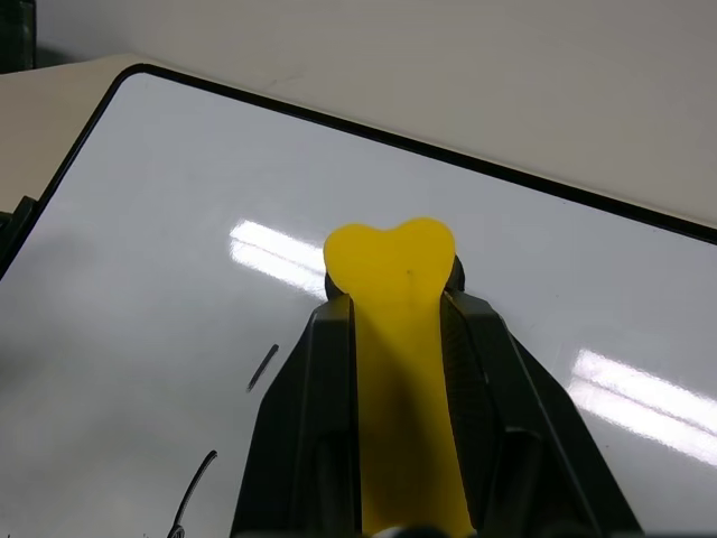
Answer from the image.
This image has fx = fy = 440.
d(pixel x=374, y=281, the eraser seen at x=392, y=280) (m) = 0.004
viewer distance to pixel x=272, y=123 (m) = 0.166
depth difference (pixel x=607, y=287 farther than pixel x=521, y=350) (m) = 0.051
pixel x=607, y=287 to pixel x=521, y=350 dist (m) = 0.068
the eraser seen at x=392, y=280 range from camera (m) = 0.103
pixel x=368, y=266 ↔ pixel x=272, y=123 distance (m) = 0.089
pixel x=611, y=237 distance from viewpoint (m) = 0.131
